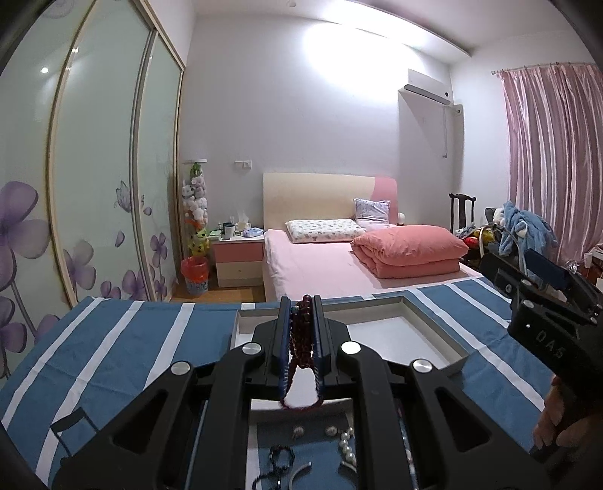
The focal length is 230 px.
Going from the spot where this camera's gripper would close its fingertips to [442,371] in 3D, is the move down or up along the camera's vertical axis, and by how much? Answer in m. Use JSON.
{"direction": "down", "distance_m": 0.128}

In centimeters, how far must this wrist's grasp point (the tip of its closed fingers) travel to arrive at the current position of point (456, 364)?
26.6

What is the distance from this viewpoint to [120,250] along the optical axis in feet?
3.479

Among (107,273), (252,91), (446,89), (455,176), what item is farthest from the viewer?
(455,176)

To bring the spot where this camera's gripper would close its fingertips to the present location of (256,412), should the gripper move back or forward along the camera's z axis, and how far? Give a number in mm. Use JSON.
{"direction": "forward", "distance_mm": 56}

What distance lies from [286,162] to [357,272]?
1351 millimetres

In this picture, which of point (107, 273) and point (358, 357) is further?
point (107, 273)

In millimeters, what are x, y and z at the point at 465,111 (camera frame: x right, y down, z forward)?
(2248, -1828, 2181)

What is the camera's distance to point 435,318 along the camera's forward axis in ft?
1.284

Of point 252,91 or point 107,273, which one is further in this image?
point 252,91

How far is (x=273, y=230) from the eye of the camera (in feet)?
7.274

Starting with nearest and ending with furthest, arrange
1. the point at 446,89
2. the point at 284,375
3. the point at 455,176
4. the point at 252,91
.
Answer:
the point at 284,375 < the point at 252,91 < the point at 446,89 < the point at 455,176

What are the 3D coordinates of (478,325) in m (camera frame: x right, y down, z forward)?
(0.359, 0.163, 0.346)

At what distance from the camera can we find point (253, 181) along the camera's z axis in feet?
7.107

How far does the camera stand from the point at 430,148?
2442mm

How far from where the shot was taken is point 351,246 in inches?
67.55

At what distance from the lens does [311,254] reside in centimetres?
165.1

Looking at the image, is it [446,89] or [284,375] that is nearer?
[284,375]

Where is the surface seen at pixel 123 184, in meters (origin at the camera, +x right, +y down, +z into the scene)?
(-1.063, -0.361, 1.062)

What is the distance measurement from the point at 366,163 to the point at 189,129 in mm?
1874

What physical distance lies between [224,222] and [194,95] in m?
1.366

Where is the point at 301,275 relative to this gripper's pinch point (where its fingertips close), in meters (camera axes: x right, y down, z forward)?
(0.006, 0.140, 1.197)

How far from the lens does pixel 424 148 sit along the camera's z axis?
2424mm

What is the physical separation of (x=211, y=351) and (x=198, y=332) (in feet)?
0.185

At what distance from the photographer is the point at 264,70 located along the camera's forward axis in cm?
186.5

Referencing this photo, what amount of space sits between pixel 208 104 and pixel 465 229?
2.973 meters

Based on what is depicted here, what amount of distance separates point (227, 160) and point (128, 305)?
1943 millimetres
